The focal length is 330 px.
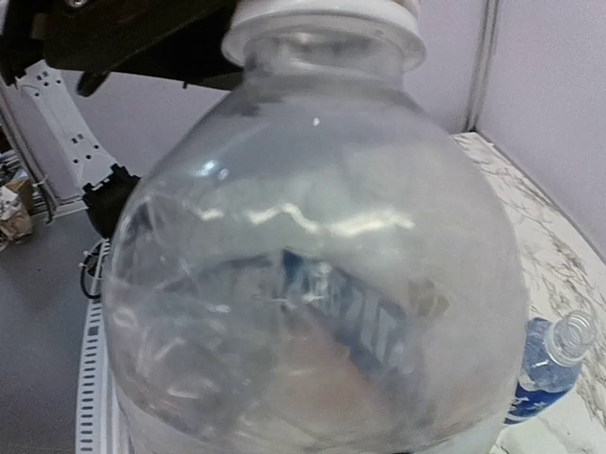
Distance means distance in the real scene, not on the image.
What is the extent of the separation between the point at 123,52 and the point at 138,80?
563mm

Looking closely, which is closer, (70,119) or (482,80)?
(70,119)

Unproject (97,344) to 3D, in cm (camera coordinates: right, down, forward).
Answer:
(-27.3, 16.6, 37.3)

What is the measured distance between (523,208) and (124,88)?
76.8 cm

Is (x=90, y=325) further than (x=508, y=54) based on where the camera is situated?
No

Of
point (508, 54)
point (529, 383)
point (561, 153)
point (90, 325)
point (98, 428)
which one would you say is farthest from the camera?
point (508, 54)

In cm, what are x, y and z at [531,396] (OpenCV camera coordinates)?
(15.5, 11.3, 15.4)

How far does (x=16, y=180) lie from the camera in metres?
0.576

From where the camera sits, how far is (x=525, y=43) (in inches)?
18.95

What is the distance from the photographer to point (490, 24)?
546mm

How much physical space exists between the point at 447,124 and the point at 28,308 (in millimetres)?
979

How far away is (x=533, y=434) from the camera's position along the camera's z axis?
0.244 metres

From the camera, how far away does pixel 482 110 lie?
68.7 centimetres

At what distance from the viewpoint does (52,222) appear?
568mm

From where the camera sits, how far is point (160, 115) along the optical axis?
0.576 metres

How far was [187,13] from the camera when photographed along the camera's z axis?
0.054 metres

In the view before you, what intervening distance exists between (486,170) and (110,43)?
26.72 inches

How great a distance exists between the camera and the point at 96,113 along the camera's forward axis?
1.735 ft

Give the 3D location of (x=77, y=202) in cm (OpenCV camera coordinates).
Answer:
(-47.6, -4.7, 60.6)

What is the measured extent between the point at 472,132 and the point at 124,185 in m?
0.740

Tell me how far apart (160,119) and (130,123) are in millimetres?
63

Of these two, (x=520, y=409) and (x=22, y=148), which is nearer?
(x=520, y=409)

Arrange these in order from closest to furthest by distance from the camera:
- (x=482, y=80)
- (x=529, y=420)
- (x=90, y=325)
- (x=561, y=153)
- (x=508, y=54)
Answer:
(x=529, y=420), (x=90, y=325), (x=561, y=153), (x=508, y=54), (x=482, y=80)
